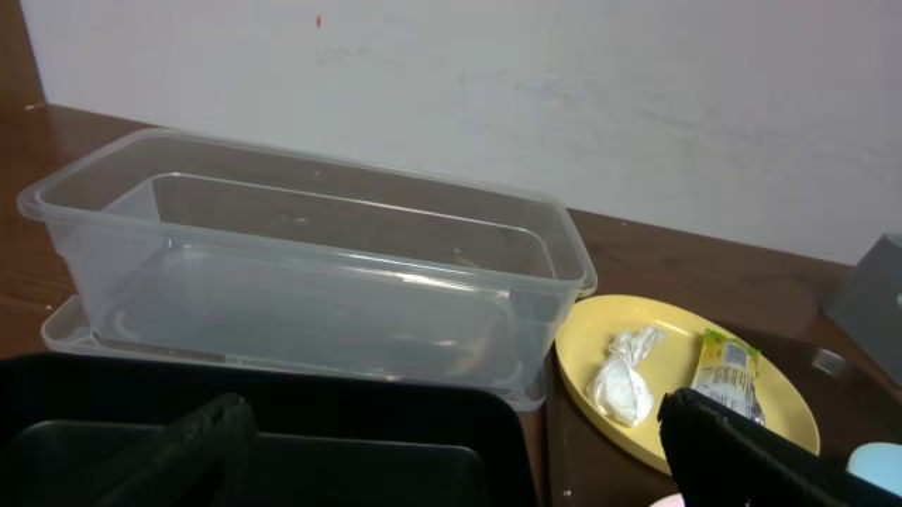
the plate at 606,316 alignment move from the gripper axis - Right by 0.132m, down by 0.150m.
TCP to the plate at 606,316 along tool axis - 0.262m.
